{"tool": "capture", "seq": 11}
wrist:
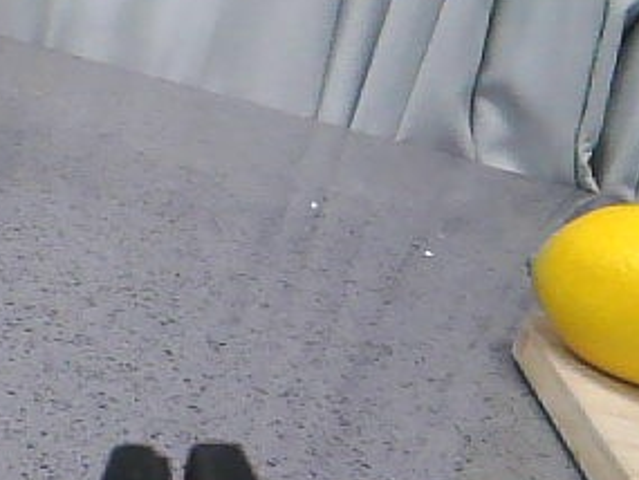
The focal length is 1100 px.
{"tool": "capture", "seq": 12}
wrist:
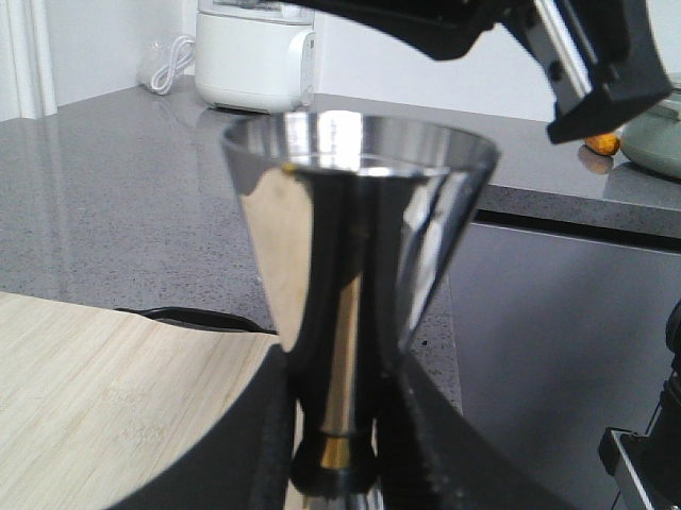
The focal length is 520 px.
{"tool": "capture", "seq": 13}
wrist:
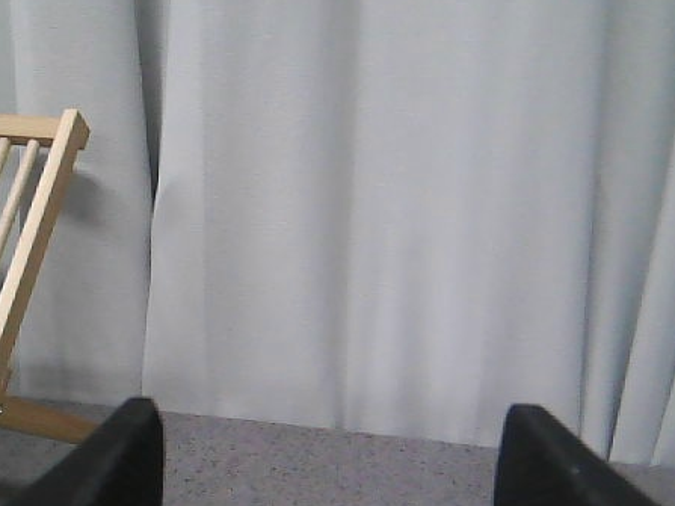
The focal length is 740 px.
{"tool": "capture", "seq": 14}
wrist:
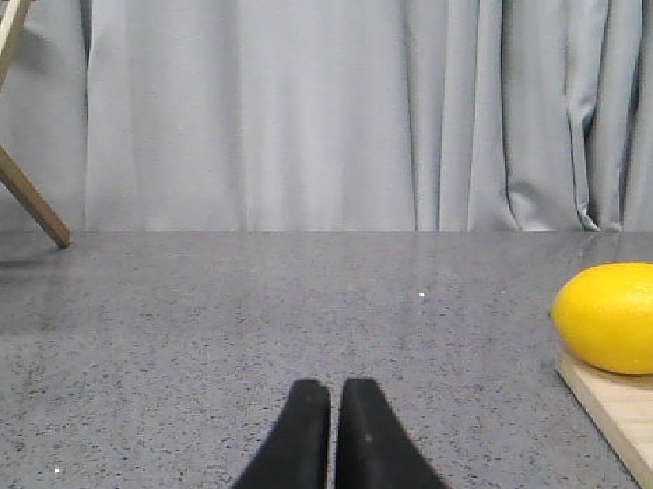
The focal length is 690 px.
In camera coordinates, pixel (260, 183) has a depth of 82 cm.
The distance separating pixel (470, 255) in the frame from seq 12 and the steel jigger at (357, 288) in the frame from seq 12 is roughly 72 cm.
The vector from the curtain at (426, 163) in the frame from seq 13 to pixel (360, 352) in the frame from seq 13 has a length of 18 cm.
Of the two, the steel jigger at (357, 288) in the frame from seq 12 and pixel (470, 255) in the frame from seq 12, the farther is pixel (470, 255) in the frame from seq 12.
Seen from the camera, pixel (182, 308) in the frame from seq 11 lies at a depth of 42 cm.
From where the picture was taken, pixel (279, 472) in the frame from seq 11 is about 33 cm away.
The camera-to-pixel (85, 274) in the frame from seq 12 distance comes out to 40 cm.
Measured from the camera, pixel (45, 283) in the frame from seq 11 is 40 cm away.
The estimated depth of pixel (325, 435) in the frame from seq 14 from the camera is 9 cm.
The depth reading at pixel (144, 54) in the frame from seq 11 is 78 cm.
